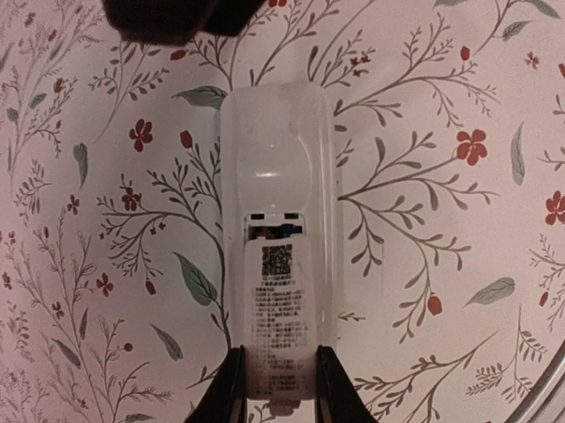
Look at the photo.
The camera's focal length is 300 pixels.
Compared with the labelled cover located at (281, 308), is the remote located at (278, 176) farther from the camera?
yes
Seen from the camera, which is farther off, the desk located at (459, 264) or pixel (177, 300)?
pixel (177, 300)
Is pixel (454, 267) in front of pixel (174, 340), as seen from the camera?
yes
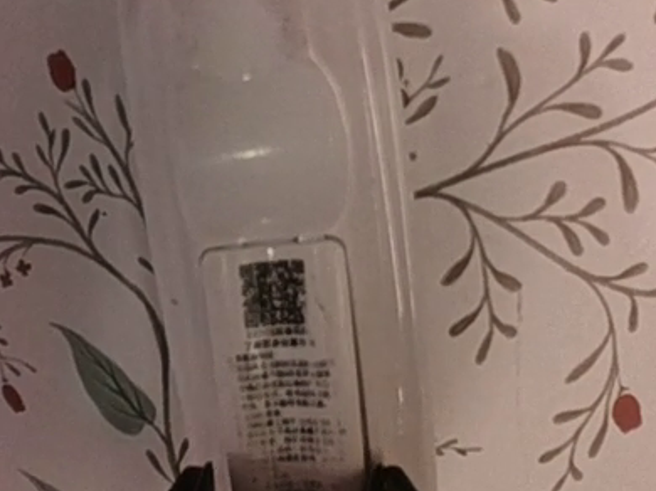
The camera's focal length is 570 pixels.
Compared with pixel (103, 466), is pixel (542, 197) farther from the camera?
no
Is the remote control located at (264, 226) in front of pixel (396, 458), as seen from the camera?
yes
